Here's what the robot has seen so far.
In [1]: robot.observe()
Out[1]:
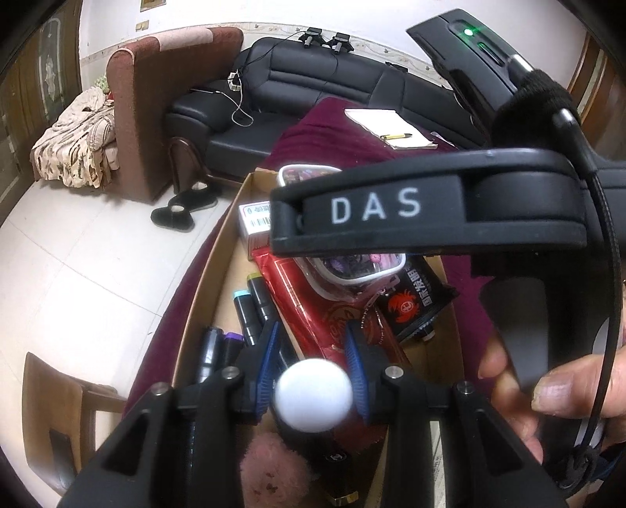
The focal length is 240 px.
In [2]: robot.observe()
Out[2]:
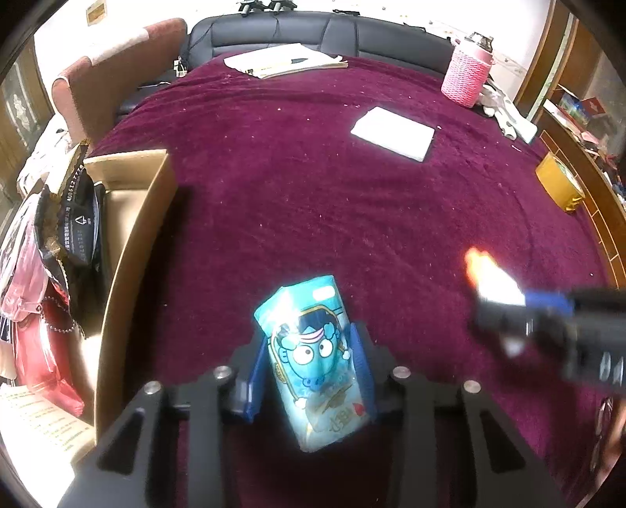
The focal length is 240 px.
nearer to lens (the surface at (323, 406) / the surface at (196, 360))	The surface at (323, 406)
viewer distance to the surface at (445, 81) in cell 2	33.6 cm
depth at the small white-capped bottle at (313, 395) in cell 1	9.0 cm
